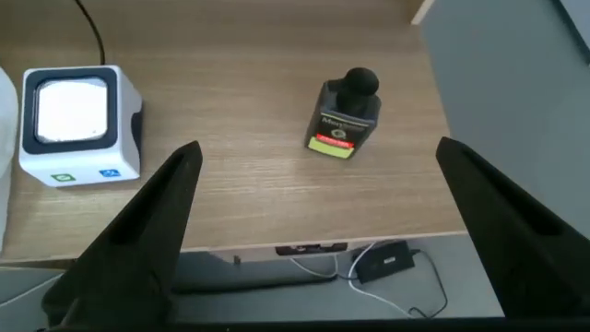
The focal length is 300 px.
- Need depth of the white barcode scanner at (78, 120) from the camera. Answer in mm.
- 304 millimetres or so.
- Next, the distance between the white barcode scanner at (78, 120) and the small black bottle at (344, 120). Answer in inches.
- Close to 10.7 inches.
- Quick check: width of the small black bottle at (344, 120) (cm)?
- Somewhere near 6.4 centimetres.
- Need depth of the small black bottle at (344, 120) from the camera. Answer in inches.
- 12.1 inches from the camera.
